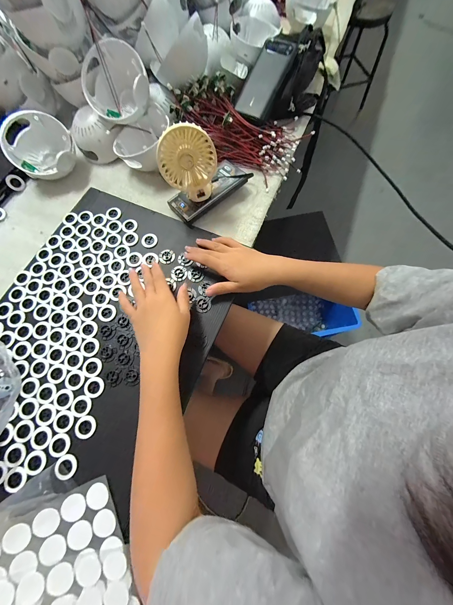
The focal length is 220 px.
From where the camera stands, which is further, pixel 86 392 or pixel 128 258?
pixel 128 258

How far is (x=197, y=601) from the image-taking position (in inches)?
6.88

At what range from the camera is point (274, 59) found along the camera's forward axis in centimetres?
45.1

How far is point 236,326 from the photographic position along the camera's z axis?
0.561 meters

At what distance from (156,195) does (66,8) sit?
0.283 m

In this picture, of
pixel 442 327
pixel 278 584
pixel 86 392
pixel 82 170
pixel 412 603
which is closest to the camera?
pixel 412 603

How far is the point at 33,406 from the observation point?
1.044ft

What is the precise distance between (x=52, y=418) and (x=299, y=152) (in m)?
0.836

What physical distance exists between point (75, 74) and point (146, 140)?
14.7cm

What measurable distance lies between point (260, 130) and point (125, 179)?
0.292 meters

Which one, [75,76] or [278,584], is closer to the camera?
[278,584]

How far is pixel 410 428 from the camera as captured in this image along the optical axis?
21.2cm

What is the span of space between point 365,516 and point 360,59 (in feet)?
7.485

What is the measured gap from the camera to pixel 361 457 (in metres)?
0.217

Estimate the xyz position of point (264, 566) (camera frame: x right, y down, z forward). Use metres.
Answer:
(0.032, 0.219, 0.185)

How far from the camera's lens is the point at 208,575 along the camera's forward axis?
185mm

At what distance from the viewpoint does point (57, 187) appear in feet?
1.491

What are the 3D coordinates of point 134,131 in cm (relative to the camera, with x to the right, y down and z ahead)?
(-18.2, -33.7, 44.2)

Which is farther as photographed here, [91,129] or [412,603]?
[91,129]

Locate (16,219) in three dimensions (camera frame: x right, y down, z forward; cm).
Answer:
(-40.7, -16.0, 43.2)

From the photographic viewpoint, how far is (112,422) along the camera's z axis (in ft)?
1.032

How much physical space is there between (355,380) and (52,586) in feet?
1.386

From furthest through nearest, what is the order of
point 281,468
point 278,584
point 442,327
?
point 281,468
point 442,327
point 278,584
